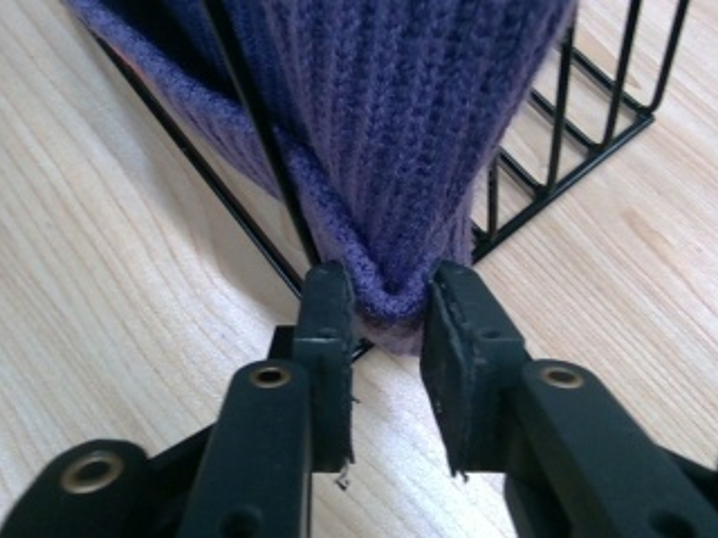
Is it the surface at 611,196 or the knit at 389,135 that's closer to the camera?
the knit at 389,135
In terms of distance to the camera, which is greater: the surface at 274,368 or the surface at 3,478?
the surface at 3,478
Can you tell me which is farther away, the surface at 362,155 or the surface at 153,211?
the surface at 153,211
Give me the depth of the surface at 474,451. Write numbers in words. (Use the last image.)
seven centimetres
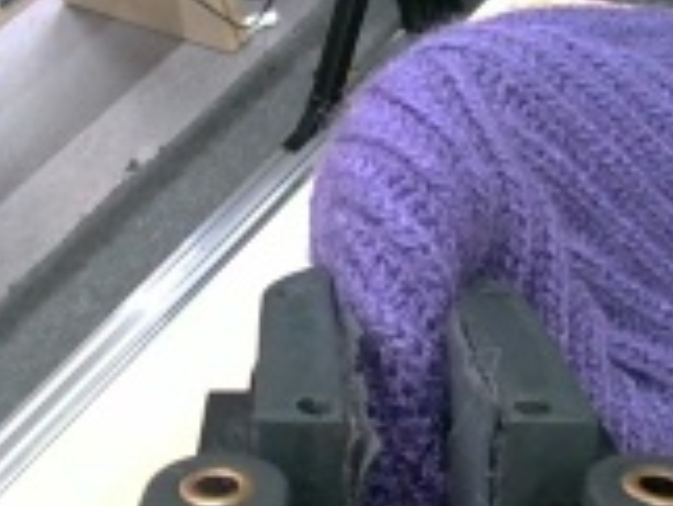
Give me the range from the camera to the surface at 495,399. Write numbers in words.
eight centimetres
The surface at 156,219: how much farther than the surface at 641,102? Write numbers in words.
one hundred thirty-one centimetres
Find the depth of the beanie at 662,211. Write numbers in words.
twelve centimetres
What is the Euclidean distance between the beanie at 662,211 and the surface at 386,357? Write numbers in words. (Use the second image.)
five centimetres
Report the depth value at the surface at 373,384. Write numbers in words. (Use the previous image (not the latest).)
fifteen centimetres
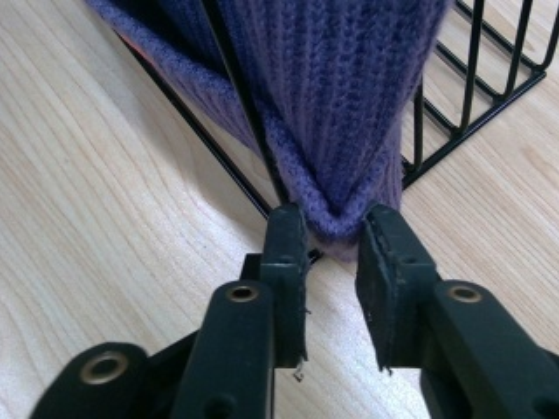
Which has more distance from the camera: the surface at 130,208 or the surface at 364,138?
the surface at 130,208
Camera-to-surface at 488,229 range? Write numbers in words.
sixteen centimetres
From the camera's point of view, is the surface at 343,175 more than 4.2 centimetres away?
yes
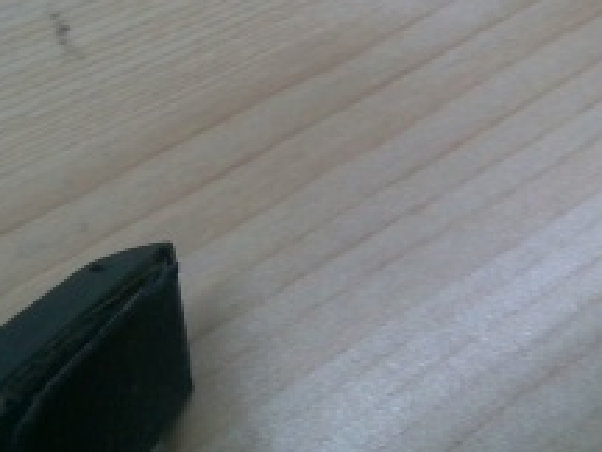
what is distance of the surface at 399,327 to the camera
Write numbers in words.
ten centimetres
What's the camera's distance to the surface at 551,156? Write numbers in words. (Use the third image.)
seventeen centimetres
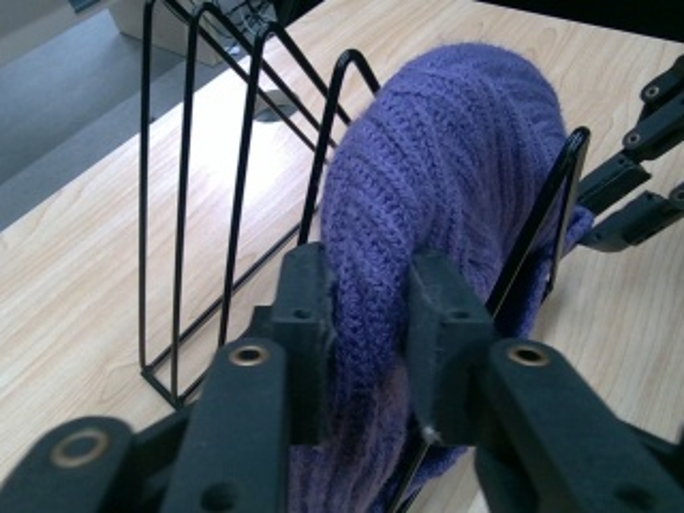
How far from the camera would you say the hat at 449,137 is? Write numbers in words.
eleven centimetres
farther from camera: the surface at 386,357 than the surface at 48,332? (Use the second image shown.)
no
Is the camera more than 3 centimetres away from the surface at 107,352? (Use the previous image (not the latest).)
yes
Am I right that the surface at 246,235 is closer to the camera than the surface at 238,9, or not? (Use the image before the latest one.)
yes
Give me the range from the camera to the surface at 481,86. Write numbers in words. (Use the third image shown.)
eighteen centimetres
